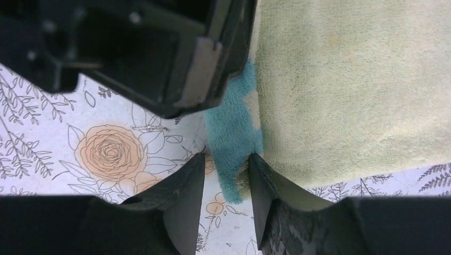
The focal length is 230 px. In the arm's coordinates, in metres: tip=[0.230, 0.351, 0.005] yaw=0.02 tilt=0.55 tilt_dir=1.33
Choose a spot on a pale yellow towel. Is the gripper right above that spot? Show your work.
Pale yellow towel: at (352, 61)
Where the gripper would land: (226, 157)
Gap right in the picture ≈ 0.071 m
Gap up in the picture ≈ 0.061 m
Picture right, in the arm's axes = (cos(yaw), sin(yaw)) = (cos(0.02), sin(0.02)) = (1.000, 0.020)
Picture up, in the arm's axes = (-sin(yaw), cos(yaw)) = (-0.020, 1.000)
Move = gap right × picture right + gap up × picture up = 0.071 × (1.000, 0.020) + 0.061 × (-0.020, 1.000) = (0.070, 0.062) m
Goal = tip + move = (0.230, 0.351) + (0.070, 0.062) = (0.300, 0.413) m
Distance to move = √(0.070² + 0.062²) = 0.094 m
Lined up (within 0.02 m)? 0.094 ≥ 0.02, so no
